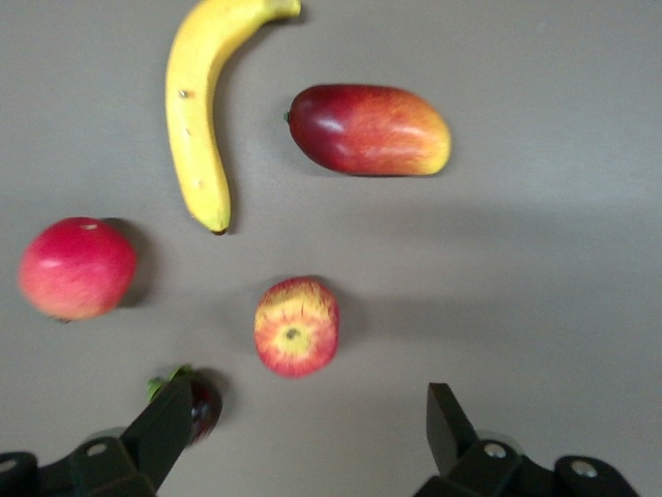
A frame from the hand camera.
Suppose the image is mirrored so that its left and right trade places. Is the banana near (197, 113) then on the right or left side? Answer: right
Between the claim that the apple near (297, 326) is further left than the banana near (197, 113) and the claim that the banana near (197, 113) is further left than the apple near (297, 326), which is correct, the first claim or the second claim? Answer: the second claim
